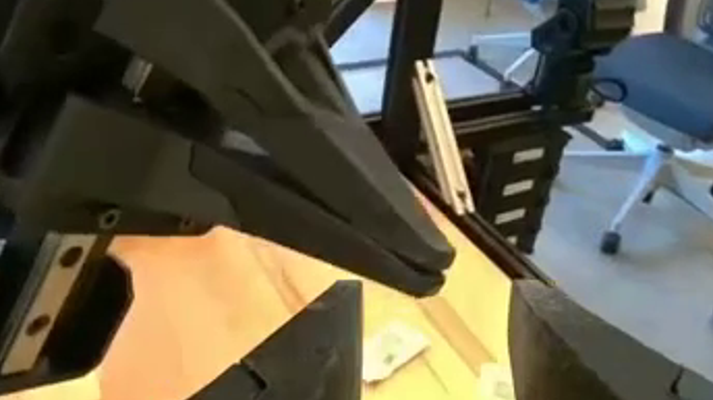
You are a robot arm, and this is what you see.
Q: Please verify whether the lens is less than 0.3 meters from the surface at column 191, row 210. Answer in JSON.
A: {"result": true}
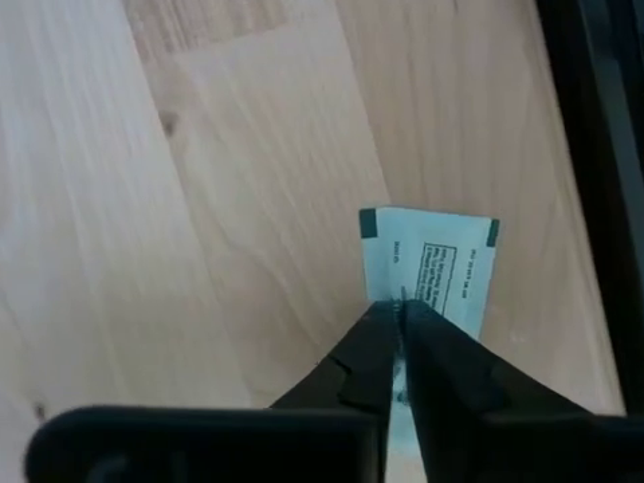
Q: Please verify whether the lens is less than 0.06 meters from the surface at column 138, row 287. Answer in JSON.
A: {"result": false}
